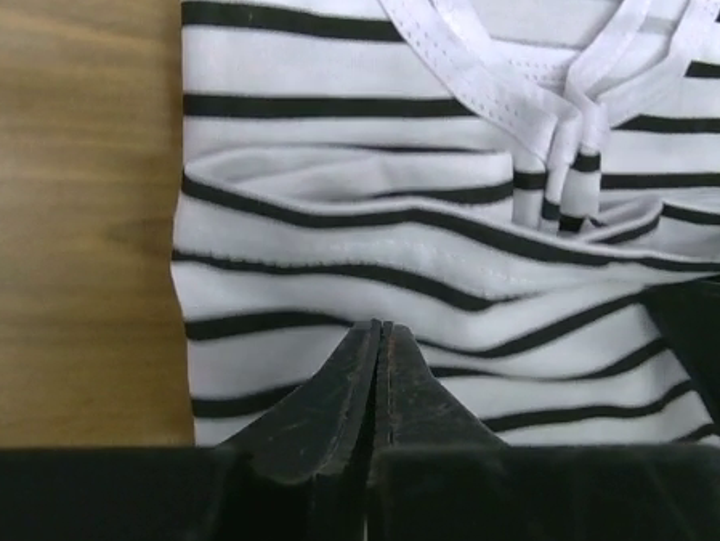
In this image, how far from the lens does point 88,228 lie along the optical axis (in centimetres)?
14.3

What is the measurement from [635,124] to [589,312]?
6.0 cm

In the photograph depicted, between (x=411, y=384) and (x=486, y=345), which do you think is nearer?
(x=411, y=384)

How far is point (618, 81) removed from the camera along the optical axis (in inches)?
7.18

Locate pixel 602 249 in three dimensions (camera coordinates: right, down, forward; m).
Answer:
(0.071, -0.006, 0.179)

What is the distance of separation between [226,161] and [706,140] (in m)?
0.154

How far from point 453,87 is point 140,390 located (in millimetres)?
109

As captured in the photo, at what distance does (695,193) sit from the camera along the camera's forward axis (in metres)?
0.200

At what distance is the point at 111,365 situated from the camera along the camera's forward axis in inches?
5.95

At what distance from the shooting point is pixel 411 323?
17.0 cm

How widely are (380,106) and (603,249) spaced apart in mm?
78

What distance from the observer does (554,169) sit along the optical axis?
0.572 feet

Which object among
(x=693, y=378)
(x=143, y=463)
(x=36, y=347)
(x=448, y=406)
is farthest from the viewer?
(x=693, y=378)

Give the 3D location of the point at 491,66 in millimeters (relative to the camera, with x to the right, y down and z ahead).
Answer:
(36, -55, 166)

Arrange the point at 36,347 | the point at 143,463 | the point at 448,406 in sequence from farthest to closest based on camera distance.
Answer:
the point at 36,347 → the point at 448,406 → the point at 143,463

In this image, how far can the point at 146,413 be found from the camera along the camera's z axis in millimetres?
157

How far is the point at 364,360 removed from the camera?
0.113 metres

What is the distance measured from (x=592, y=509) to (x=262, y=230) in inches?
4.99

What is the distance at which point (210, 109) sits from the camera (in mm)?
144

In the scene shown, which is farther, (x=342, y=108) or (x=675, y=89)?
(x=675, y=89)

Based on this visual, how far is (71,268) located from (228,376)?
0.043 m

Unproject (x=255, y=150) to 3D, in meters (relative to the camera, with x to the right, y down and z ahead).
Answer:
(-0.024, -0.028, 0.148)

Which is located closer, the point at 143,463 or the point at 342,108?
the point at 143,463
